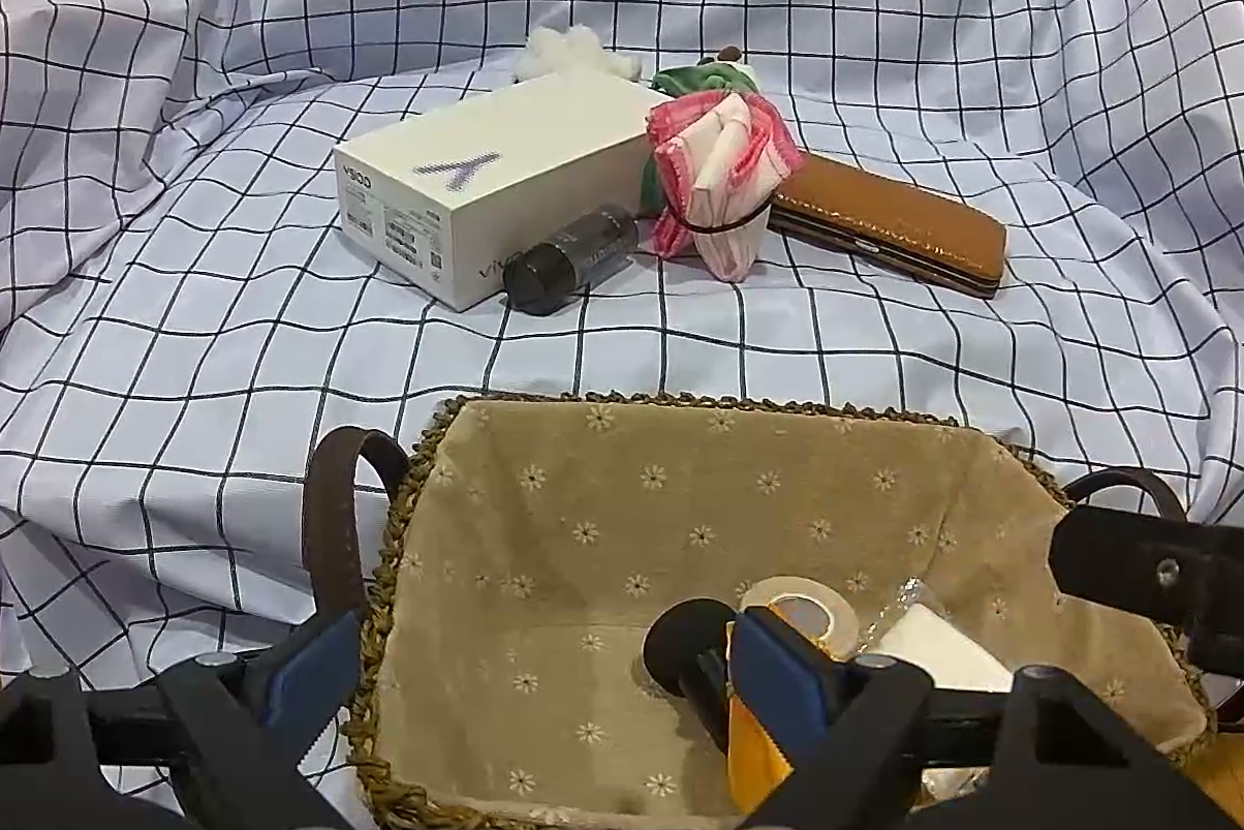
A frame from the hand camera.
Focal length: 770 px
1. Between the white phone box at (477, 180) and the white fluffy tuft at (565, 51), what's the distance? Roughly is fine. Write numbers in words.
Nine inches.
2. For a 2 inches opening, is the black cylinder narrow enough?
Yes.
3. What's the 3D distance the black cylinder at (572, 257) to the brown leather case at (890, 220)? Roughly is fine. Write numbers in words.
Seven inches.
